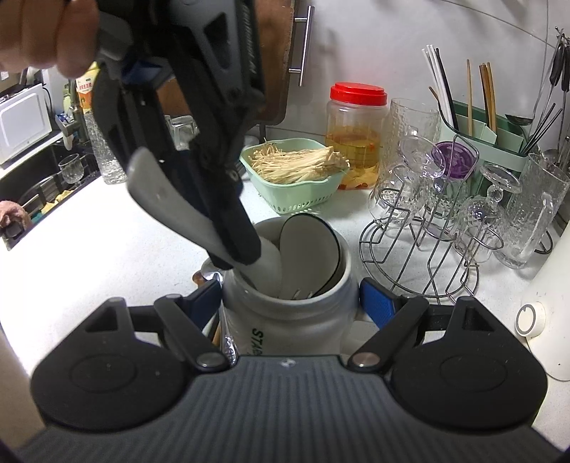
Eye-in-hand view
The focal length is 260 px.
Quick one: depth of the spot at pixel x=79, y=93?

23.1in

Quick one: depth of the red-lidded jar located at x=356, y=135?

15.1in

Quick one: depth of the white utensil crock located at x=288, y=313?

4.1in

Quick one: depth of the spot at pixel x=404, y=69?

14.6in

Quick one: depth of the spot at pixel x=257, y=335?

4.3in

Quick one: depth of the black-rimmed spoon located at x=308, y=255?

5.3in

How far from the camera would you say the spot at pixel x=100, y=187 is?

17.3in

